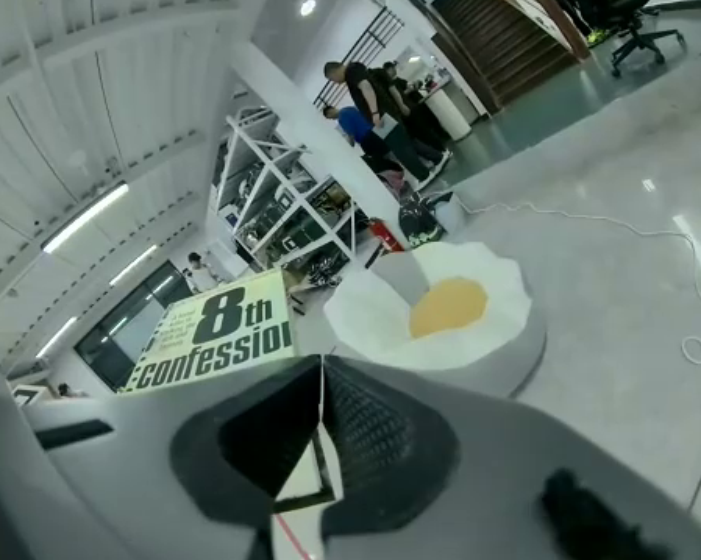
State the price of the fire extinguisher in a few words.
Can't tell from the photo.
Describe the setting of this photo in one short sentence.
It is a large indoor space like a workshop or warehouse, with a shiny grey floor.
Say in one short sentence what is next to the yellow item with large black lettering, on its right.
A round white object with a yellow-orange centre, like a fried egg, is next to it.
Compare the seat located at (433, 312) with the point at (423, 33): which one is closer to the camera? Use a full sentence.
Between the seat located at (433, 312) and the point at (423, 33), the one closer to the camera is the seat located at (433, 312).
